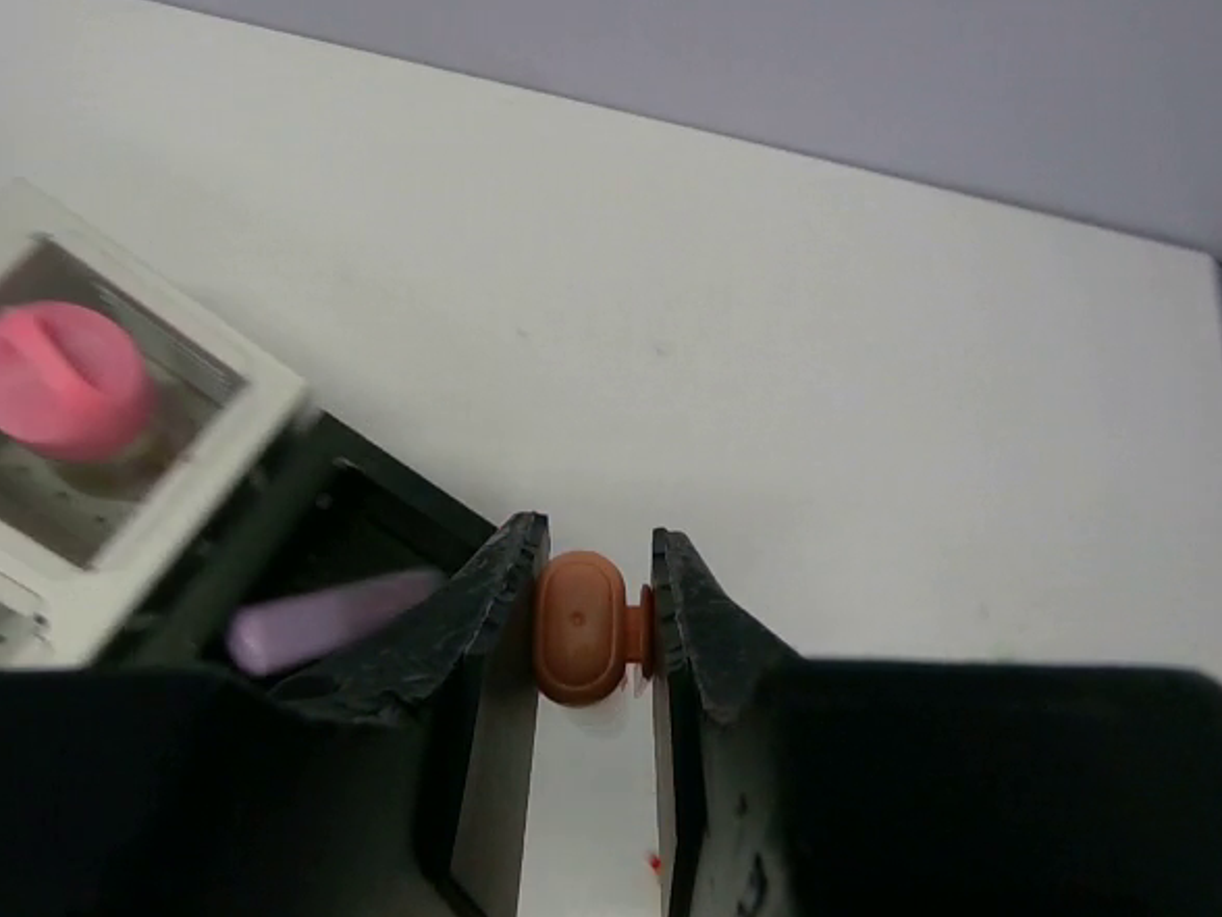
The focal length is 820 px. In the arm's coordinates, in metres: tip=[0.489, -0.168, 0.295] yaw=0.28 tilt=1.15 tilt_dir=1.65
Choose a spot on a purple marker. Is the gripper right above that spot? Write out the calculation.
Purple marker: at (331, 620)
Spot straight below the gripper: (387, 599)
Offset right in the image ≈ -0.034 m
Offset up in the image ≈ -0.012 m
Image right, in the arm's axes = (cos(yaw), sin(yaw)) = (cos(0.28), sin(0.28)) = (0.961, 0.276)
Image up, in the arm's axes = (-sin(yaw), cos(yaw)) = (-0.276, 0.961)
Move = offset right × image right + offset up × image up = -0.034 × (0.961, 0.276) + (-0.012) × (-0.276, 0.961) = (-0.029, -0.021) m
New position = tip + move = (0.489, -0.168) + (-0.029, -0.021) = (0.460, -0.189) m
Distance to move = √((-0.029)² + (-0.021)²) = 0.036 m
Lined up (within 0.02 m)? 0.036 ≥ 0.02, so no
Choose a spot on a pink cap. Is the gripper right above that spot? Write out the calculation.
Pink cap: at (55, 381)
Spot straight below the gripper: (387, 599)
Offset right in the image ≈ -0.113 m
Offset up in the image ≈ 0.049 m
Image right, in the arm's axes = (cos(yaw), sin(yaw)) = (cos(0.28), sin(0.28)) = (0.961, 0.276)
Image up, in the arm's axes = (-sin(yaw), cos(yaw)) = (-0.276, 0.961)
Move = offset right × image right + offset up × image up = -0.113 × (0.961, 0.276) + 0.049 × (-0.276, 0.961) = (-0.122, 0.016) m
New position = tip + move = (0.489, -0.168) + (-0.122, 0.016) = (0.367, -0.152) m
Distance to move = √((-0.122)² + 0.016²) = 0.123 m
Lined up (within 0.02 m)? 0.123 ≥ 0.02, so no
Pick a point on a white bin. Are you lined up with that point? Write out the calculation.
White bin: at (258, 385)
Spot straight below the gripper: (387, 599)
Offset right in the image ≈ -0.063 m
Offset up in the image ≈ 0.062 m
Image right, in the arm's axes = (cos(yaw), sin(yaw)) = (cos(0.28), sin(0.28)) = (0.961, 0.276)
Image up, in the arm's axes = (-sin(yaw), cos(yaw)) = (-0.276, 0.961)
Move = offset right × image right + offset up × image up = -0.063 × (0.961, 0.276) + 0.062 × (-0.276, 0.961) = (-0.078, 0.042) m
New position = tip + move = (0.489, -0.168) + (-0.078, 0.042) = (0.411, -0.126) m
Distance to move = √((-0.078)² + 0.042²) = 0.089 m
Lined up (within 0.02 m)? 0.089 ≥ 0.02, so no
